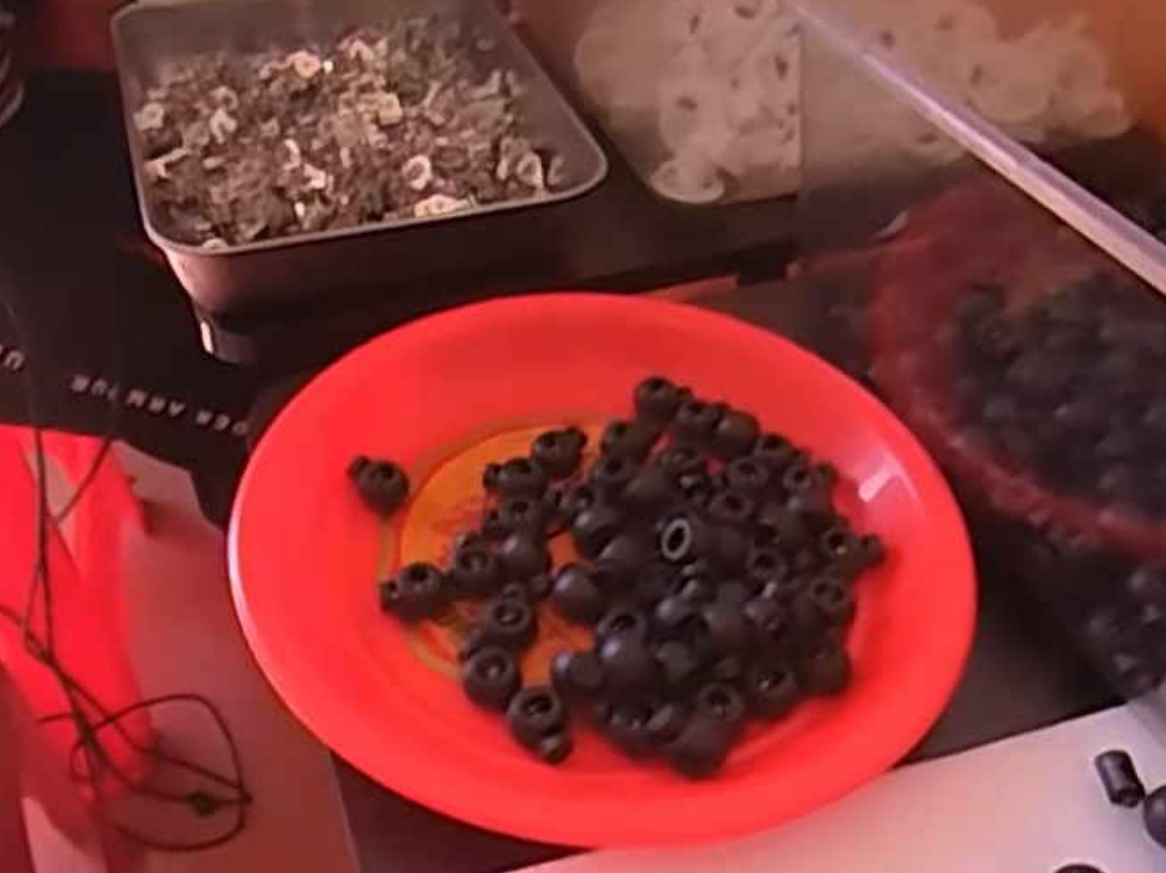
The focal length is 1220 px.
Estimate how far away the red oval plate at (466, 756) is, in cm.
40.5
